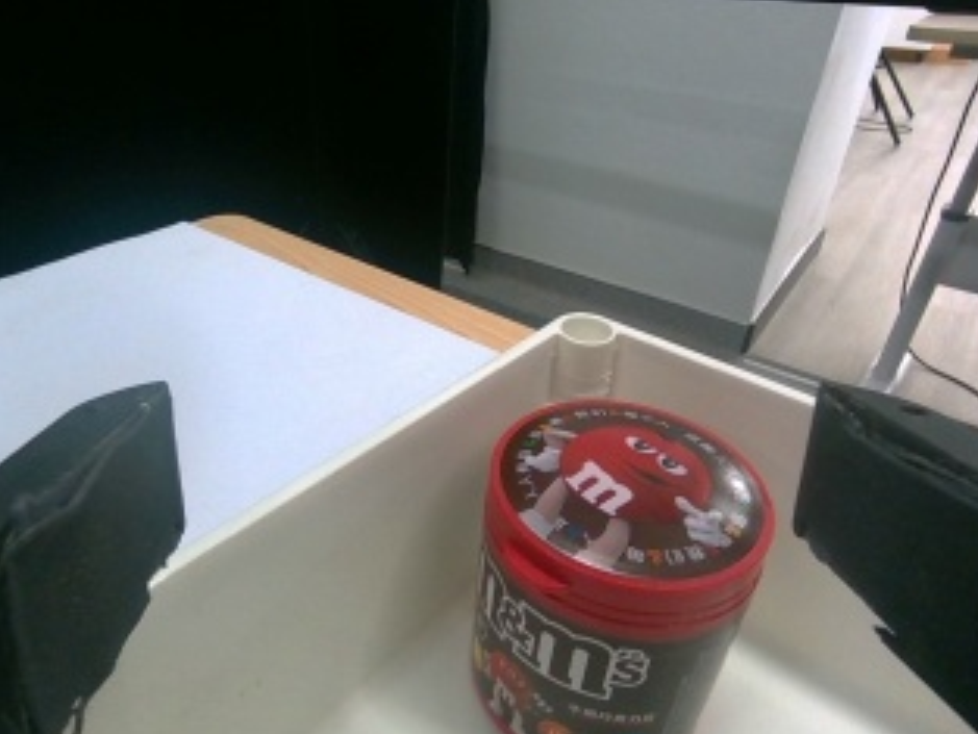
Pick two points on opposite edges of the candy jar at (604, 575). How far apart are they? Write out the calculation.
Real size ≈ 5.8 cm
Endpoints: (483, 565), (753, 589)
Size in the image = √((753 - 483)² + (589 - 565)²) = 271 px
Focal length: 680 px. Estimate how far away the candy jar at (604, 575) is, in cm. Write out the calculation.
Distance = focal length × real size / size in the image = 680 × 5.8 / 271 = 14.6 cm
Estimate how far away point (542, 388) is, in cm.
20.7
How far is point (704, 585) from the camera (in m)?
0.13
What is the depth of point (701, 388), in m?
0.19
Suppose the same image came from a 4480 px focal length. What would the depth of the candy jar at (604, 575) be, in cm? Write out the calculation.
Distance = focal length × real size / size in the image = 4480 × 5.8 / 271 = 95.9 cm
